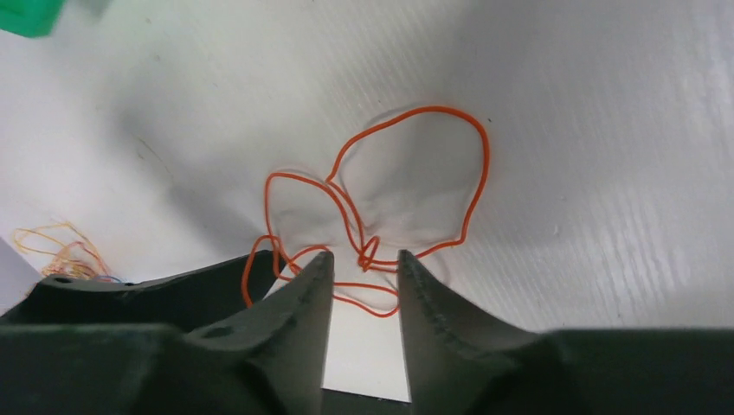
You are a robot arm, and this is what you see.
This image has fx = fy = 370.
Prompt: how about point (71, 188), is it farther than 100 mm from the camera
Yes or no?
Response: yes

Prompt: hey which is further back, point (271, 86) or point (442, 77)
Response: Point (271, 86) is further away.

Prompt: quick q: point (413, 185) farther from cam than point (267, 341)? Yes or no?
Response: yes

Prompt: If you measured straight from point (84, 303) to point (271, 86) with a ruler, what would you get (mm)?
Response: It comes to 148 mm.

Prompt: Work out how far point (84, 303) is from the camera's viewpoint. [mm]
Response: 188 mm, roughly.

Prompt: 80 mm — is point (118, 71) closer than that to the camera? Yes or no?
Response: no

